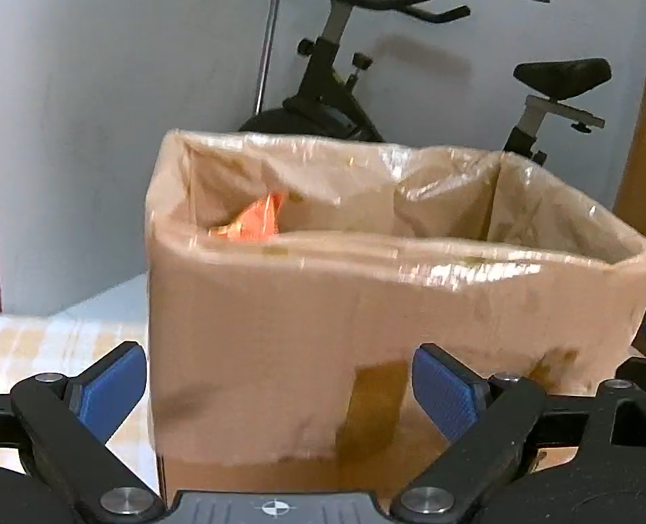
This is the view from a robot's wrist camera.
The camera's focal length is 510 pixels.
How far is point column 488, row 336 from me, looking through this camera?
0.239 m
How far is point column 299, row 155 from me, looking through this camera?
0.383 m
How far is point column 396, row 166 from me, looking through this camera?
0.396 m
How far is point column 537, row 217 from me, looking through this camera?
0.382 m
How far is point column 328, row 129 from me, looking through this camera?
1.355 m
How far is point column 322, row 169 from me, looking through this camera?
0.385 m
